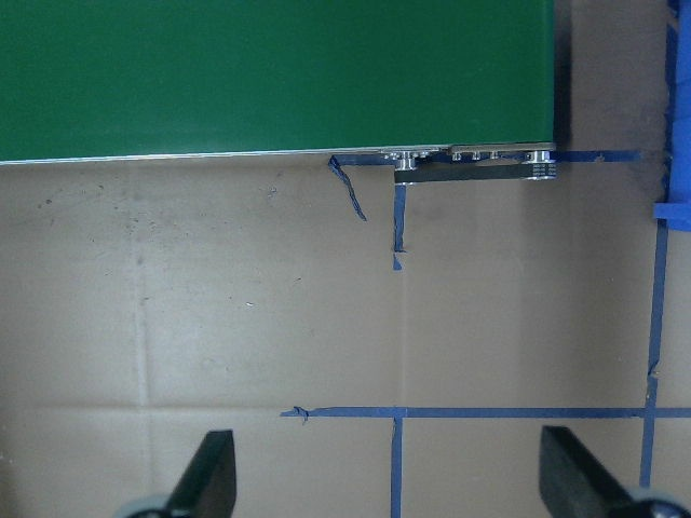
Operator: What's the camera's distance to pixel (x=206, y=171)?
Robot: 46.4 cm
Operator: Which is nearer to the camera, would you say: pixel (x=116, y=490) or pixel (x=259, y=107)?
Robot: pixel (x=259, y=107)
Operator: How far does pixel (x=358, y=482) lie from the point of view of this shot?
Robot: 49.3 cm
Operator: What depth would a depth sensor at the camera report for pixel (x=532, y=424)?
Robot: 48.0 cm
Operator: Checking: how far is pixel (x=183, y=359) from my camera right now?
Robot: 48.5 cm
